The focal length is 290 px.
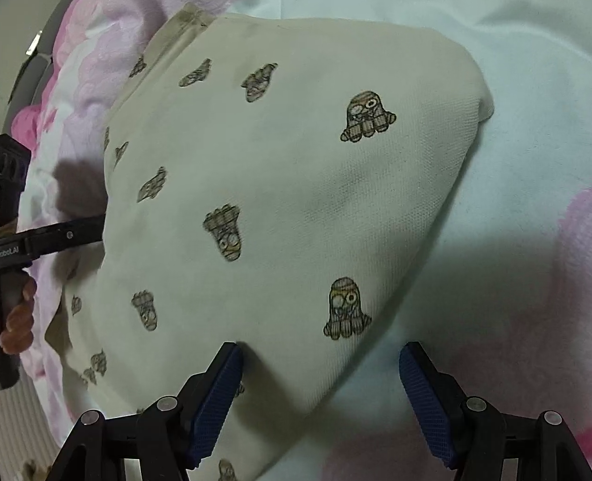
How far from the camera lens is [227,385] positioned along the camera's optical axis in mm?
90

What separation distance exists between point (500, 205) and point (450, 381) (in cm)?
5.9

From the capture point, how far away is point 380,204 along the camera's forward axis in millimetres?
91

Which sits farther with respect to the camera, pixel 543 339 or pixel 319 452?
pixel 319 452

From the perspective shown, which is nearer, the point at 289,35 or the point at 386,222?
the point at 386,222

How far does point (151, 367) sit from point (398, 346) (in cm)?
12.9

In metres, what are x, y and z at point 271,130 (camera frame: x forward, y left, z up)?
(0.110, 0.010, 0.044)

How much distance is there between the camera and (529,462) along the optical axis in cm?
3.9

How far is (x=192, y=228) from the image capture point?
124mm

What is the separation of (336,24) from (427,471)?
192mm

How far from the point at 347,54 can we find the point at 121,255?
0.156m

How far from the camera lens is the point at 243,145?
0.116 metres

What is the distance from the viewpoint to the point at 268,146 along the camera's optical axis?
4.30 inches

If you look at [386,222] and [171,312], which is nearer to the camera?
[386,222]

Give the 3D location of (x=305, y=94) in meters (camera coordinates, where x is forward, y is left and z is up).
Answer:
(0.106, -0.003, 0.059)

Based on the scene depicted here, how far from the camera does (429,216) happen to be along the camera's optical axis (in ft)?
0.284

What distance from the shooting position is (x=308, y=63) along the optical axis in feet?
0.355

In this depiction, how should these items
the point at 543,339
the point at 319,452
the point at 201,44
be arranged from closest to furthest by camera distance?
1. the point at 543,339
2. the point at 319,452
3. the point at 201,44

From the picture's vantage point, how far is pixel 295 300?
4.08 inches

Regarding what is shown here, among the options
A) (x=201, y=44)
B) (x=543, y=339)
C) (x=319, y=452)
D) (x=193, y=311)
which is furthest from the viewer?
(x=201, y=44)

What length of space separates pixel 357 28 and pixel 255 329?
5.14 inches

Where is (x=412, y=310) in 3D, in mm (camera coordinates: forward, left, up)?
(89, -39, -23)
